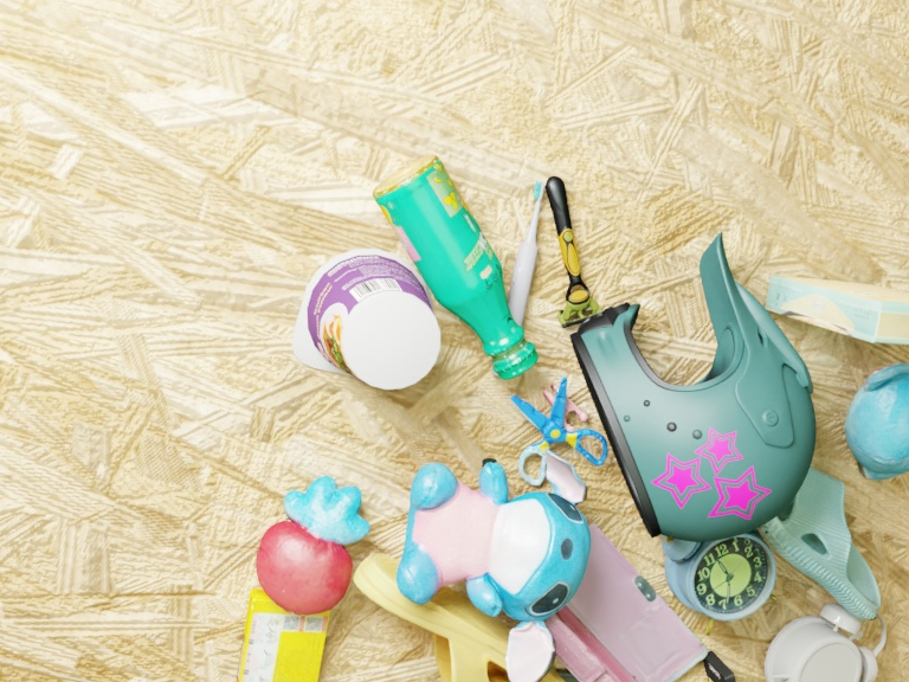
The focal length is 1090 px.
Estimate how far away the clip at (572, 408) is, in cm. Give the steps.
Edge pixels: (543, 388), (586, 427)
Actual size parallel to the image plane ≈ 5.9 cm
Size in the image = √((586 - 543)² + (427 - 388)²) = 58 px
Distance = focal length × actual size / size in the image = 1090 × 5.9 / 58 = 110.9 cm
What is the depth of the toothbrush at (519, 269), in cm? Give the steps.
Edge pixels: (540, 182), (504, 378)
Actual size parallel to the image plane ≈ 19.0 cm
Size in the image = √((540 - 504)² + (378 - 182)²) = 199 px
Distance = focal length × actual size / size in the image = 1090 × 19.0 / 199 = 104.1 cm
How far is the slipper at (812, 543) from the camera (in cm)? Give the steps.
Edge pixels: (766, 522), (878, 614)
Actual size parallel to the image plane ≈ 15.8 cm
Size in the image = √((878 - 766)² + (614 - 522)²) = 145 px
Distance = focal length × actual size / size in the image = 1090 × 15.8 / 145 = 118.8 cm
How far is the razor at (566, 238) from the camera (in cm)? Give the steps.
Edge pixels: (544, 185), (583, 322)
Actual size parallel to the image plane ≈ 13.6 cm
Size in the image = √((583 - 544)² + (322 - 185)²) = 142 px
Distance = focal length × actual size / size in the image = 1090 × 13.6 / 142 = 104.4 cm
